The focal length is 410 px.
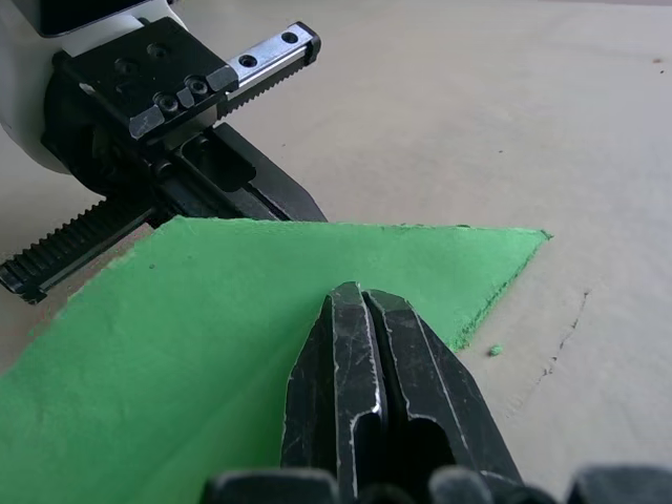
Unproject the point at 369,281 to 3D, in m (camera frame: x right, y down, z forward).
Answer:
(0.010, 0.009, 0.115)

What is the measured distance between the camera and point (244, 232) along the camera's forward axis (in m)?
0.115

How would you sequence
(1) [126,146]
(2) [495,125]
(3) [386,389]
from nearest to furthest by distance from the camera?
1. (3) [386,389]
2. (1) [126,146]
3. (2) [495,125]

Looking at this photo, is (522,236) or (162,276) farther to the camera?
(522,236)

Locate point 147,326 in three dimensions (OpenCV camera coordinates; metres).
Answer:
(-0.047, 0.019, 0.102)

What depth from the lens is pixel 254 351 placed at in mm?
103

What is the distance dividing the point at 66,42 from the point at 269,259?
0.279ft

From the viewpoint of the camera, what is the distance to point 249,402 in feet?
0.321

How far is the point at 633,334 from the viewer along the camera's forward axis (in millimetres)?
106

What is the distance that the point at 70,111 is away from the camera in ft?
0.387

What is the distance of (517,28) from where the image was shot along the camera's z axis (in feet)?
0.799

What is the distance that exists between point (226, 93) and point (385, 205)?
7.4cm

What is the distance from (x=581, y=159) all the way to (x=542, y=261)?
0.180ft

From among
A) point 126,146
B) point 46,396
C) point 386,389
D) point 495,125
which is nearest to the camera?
point 386,389

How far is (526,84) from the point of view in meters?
0.199

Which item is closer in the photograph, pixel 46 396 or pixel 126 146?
pixel 46 396

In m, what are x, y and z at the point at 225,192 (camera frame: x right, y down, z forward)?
(-0.032, -0.017, 0.121)

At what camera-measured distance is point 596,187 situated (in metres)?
0.141

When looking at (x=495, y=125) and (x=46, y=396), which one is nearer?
(x=46, y=396)

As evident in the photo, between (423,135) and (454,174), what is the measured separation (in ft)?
0.114

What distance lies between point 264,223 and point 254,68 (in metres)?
0.049

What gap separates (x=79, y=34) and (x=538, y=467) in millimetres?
165

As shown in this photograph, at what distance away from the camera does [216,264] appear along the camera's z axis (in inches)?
4.33
